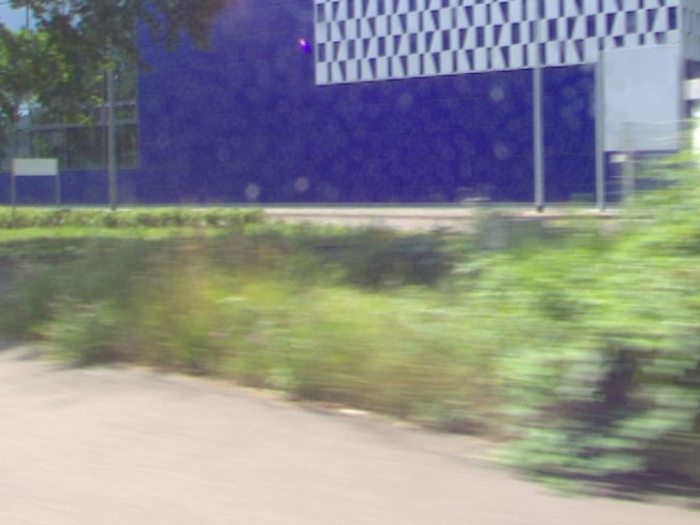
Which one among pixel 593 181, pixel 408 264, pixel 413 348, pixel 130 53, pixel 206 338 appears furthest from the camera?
pixel 593 181

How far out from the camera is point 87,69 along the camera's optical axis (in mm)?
24326

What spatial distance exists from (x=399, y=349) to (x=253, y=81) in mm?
39127

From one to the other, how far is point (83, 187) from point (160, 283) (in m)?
44.0

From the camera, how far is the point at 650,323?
5.17 metres

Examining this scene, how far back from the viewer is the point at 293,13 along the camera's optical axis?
1672 inches

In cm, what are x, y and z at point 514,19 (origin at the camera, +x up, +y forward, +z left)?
(825, 3657, -584)

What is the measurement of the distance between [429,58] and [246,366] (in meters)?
32.9

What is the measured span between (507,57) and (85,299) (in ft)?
99.4

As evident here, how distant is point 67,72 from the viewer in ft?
81.6

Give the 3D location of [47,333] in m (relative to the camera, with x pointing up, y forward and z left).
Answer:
(-0.49, 7.91, 2.20)

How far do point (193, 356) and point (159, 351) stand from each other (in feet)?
1.34

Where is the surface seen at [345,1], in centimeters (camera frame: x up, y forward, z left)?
(987, 4086, 15)

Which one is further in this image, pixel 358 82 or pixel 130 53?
pixel 358 82

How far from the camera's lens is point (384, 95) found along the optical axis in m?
40.2

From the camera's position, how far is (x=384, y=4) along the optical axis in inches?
1569

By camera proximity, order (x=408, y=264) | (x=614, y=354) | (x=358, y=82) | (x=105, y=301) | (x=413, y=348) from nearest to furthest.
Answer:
(x=614, y=354) → (x=413, y=348) → (x=105, y=301) → (x=408, y=264) → (x=358, y=82)

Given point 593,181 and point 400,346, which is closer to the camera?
point 400,346

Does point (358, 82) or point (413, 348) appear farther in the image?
point (358, 82)

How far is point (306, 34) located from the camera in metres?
42.1

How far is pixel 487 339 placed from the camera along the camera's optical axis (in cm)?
676

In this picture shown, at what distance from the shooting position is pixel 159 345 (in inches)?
304

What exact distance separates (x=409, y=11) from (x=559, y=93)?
22.7 feet
